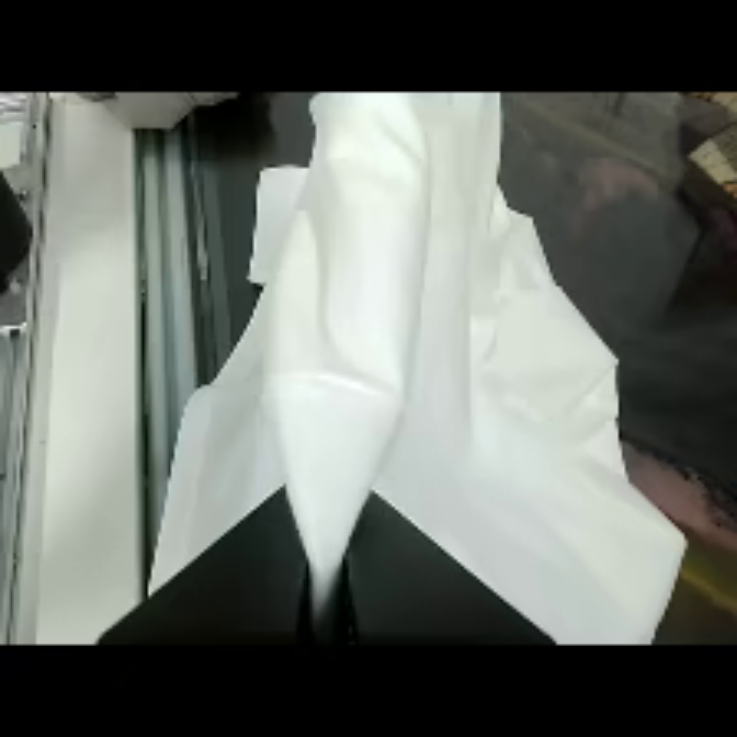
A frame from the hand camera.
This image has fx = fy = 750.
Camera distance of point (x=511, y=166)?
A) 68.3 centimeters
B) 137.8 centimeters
A
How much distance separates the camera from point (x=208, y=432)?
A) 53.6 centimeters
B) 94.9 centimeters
A
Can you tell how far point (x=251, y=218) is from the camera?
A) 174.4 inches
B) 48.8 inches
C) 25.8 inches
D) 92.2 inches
C
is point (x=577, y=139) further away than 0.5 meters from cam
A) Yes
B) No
A
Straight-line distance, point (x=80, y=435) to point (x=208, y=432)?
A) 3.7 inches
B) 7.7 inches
A
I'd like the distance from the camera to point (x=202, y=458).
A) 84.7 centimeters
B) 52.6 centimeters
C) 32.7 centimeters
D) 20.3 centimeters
B
